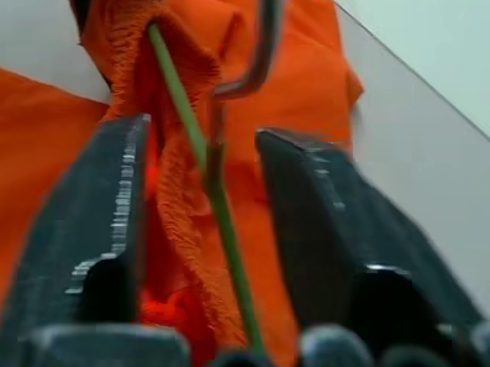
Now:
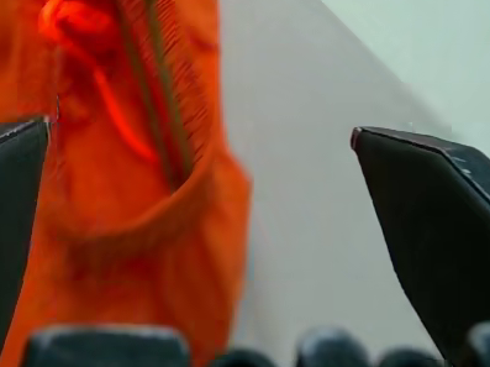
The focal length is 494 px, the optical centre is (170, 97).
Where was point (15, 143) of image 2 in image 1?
on the gripper
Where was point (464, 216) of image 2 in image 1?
on the gripper
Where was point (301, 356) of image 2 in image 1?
on the gripper
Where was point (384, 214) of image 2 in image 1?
on the gripper
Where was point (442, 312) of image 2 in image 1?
on the gripper
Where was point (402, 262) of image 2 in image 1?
on the gripper
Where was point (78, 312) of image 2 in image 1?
out of view
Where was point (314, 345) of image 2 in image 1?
on the gripper
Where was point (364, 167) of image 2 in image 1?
on the gripper
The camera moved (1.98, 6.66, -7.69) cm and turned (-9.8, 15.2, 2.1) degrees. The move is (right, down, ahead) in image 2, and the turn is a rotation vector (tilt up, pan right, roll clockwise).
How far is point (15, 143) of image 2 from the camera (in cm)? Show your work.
In image 1: it moves with the camera, so can't triangulate
Depth by eye ≈ 8.1 cm
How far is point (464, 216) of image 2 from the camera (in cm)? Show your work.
In image 1: it moves with the camera, so can't triangulate
Depth by eye ≈ 6.8 cm
